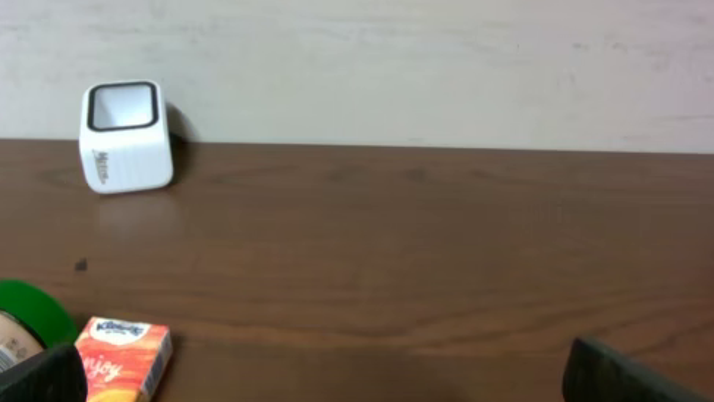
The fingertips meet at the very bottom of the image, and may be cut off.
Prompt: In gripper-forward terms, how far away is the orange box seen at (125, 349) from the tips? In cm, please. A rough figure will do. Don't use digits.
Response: Fifteen centimetres.

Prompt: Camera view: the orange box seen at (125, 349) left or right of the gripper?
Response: Left.

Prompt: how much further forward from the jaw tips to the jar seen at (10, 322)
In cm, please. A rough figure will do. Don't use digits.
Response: Thirteen centimetres.

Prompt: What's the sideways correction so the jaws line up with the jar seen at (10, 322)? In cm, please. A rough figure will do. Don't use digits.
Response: Seventeen centimetres to the left.

